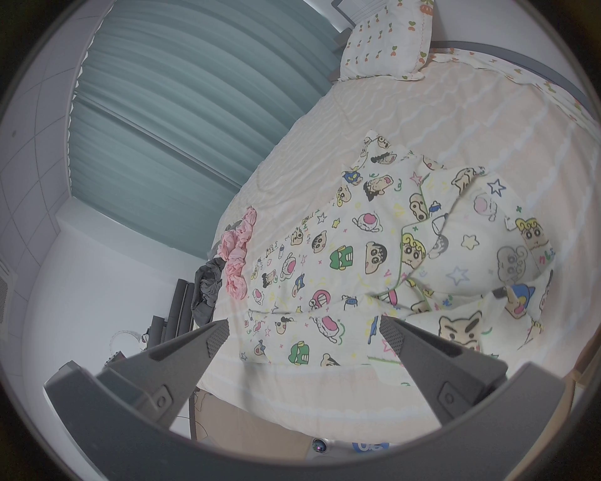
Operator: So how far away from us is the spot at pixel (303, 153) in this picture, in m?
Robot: ~0.644m
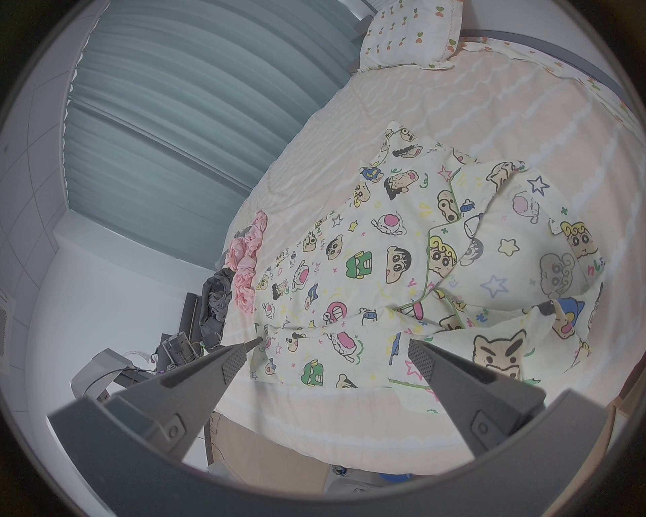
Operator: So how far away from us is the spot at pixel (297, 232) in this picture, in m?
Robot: ~0.458m
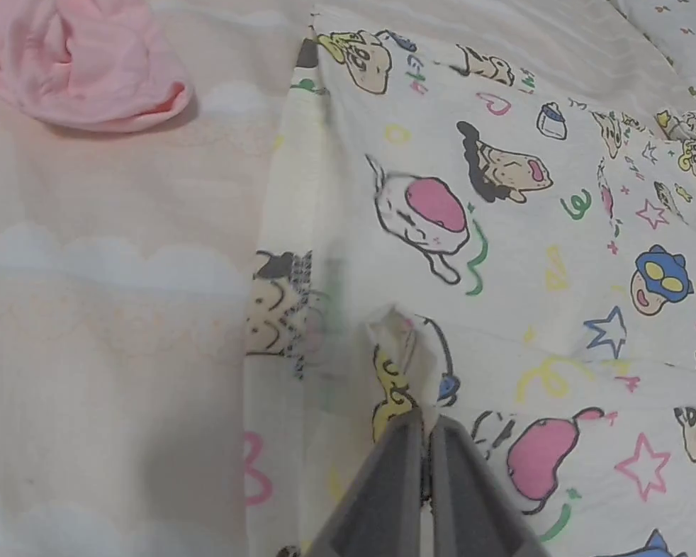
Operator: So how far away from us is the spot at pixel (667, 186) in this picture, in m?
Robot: ~0.233m
